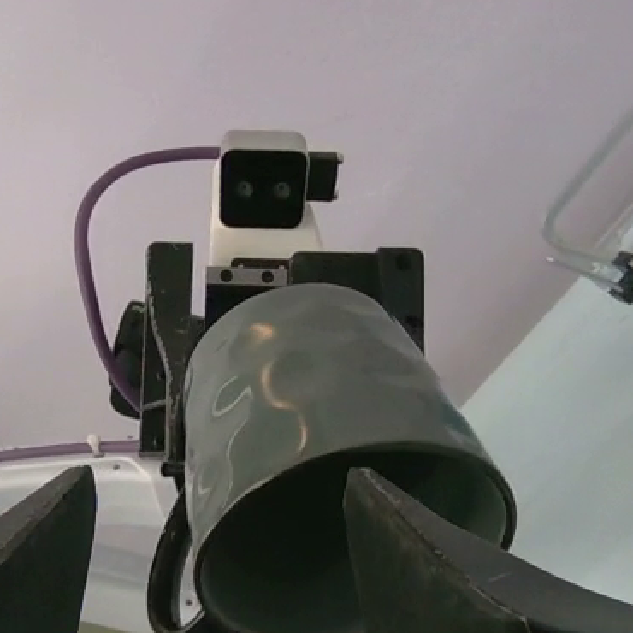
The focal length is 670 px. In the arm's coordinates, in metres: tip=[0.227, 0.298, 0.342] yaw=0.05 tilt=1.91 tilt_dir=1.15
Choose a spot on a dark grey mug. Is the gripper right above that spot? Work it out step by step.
Dark grey mug: at (310, 385)
Going straight down, the gripper lands: right of the image
Gap right in the image ≈ 0.025 m (measured in the arm's xy plane; from this camera angle, the point appears left of the landing spot)
Gap up in the image ≈ 0.031 m
Image right, in the arm's axes = (cos(yaw), sin(yaw)) = (cos(0.05), sin(0.05)) = (0.999, 0.050)
Image up, in the arm's axes = (-sin(yaw), cos(yaw)) = (-0.050, 0.999)
Move = gap right * image right + gap up * image up = 0.025 * (0.999, 0.050) + 0.031 * (-0.050, 0.999) = (0.023, 0.032) m
Target = tip + move = (0.227, 0.298) + (0.023, 0.032) = (0.250, 0.330) m
Distance to move = sqrt(0.023^2 + 0.032^2) = 0.039 m
Lined up (within 0.02 m)? 0.039 >= 0.02, so no
